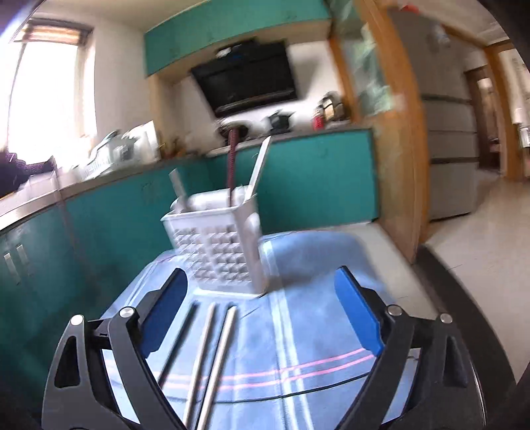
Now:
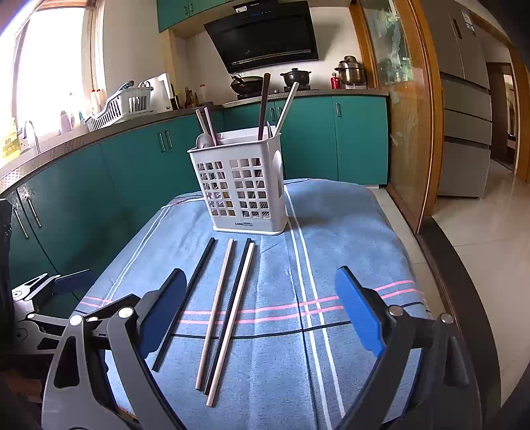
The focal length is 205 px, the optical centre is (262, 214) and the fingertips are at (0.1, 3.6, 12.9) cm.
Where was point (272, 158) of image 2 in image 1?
[246, 223]
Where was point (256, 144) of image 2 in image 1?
[230, 211]
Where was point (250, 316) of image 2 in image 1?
[230, 383]
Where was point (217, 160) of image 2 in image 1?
[193, 226]
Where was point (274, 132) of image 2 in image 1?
[249, 193]
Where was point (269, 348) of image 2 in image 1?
[249, 413]
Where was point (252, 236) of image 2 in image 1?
[234, 299]
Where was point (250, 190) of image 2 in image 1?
[228, 255]
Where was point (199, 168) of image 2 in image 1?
[176, 232]
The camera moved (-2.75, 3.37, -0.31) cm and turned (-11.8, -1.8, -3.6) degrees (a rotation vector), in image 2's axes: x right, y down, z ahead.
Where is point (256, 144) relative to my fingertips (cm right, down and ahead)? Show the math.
Match in image 1: (230, 211)
Lens distortion: too large to triangulate
Estimated depth ≈ 26.2 cm
Right of the camera ≈ -0.7 cm
Down from the camera ≈ -9.4 cm
From the fingertips = (right, down, depth) - fingertips = (-0.7, -9.4, 26.2) - (0.1, 3.6, 12.9) = (-0.8, -13.0, 13.3) cm
Between the fingers? no
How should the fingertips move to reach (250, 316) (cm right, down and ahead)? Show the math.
Match in image 1: (230, 383)
Lens distortion: too large to triangulate
Estimated depth ≈ 20.9 cm
Right of the camera ≈ -1.3 cm
Down from the camera ≈ 11.5 cm
From the fingertips = (right, down, depth) - fingertips = (-1.3, 11.5, 20.9) - (0.1, 3.6, 12.9) = (-1.4, 7.9, 8.0) cm
Between the fingers? no
